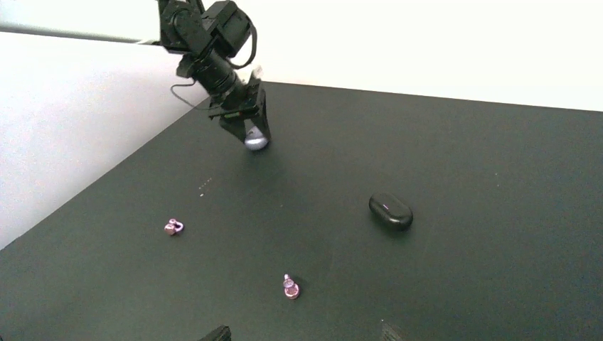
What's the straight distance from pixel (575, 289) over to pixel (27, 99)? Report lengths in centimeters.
87.6 centimeters
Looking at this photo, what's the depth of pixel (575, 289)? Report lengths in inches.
12.2 inches
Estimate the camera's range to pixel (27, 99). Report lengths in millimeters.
575 millimeters
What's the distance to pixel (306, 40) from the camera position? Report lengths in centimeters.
71.7 centimeters
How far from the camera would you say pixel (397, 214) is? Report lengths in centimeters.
40.0 centimeters
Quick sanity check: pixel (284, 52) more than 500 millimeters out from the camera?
yes
